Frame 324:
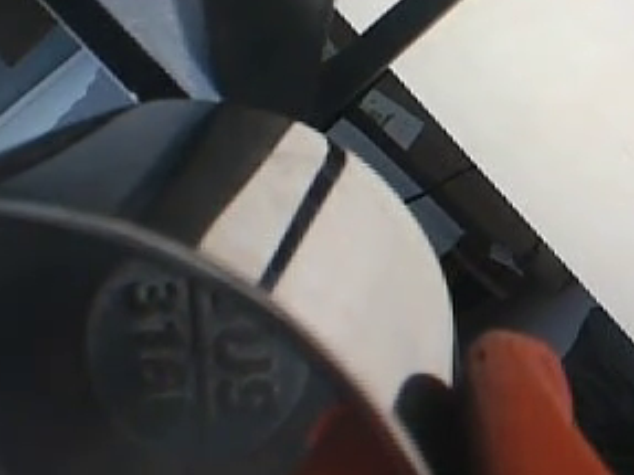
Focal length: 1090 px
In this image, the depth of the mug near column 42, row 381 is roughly 14cm.
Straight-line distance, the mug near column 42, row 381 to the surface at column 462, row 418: 6cm.
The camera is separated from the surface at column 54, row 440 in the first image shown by 14cm.
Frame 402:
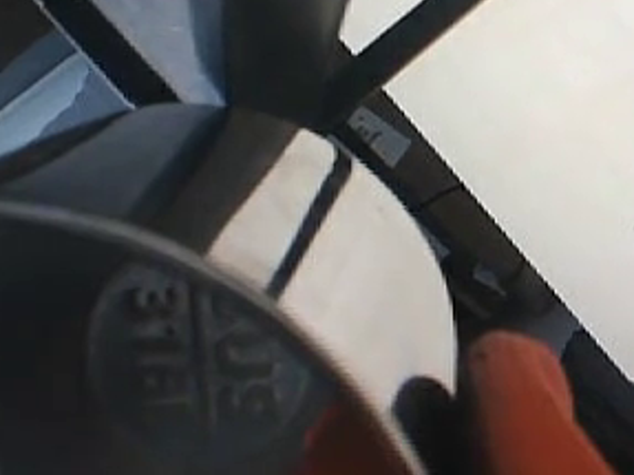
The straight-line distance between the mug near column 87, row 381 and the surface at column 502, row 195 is 55cm.
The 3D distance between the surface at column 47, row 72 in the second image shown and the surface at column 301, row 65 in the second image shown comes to 351cm.
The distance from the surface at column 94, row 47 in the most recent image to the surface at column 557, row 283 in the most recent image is 47cm.
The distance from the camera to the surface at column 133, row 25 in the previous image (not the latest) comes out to 27cm.
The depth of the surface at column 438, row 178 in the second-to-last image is 169cm.
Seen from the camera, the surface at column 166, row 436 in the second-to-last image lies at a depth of 14cm.
